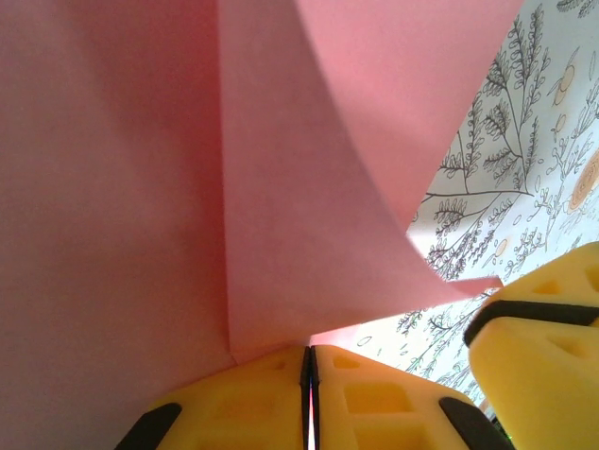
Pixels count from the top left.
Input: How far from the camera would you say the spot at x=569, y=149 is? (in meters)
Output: 0.164 m
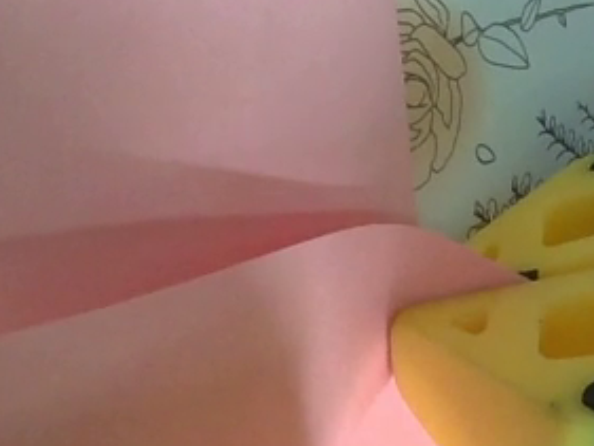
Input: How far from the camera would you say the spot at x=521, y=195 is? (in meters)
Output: 0.130 m
